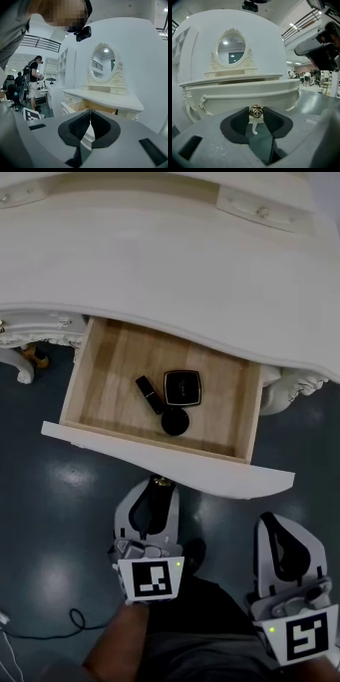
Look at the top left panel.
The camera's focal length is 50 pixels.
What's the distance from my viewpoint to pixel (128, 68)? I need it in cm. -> 49.4 cm
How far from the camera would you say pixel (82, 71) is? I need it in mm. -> 1150 mm
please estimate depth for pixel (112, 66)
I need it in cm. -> 65.9 cm
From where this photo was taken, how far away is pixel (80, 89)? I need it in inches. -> 34.6 in
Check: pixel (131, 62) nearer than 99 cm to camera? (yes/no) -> Yes
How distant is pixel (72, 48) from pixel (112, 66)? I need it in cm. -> 129.2 cm
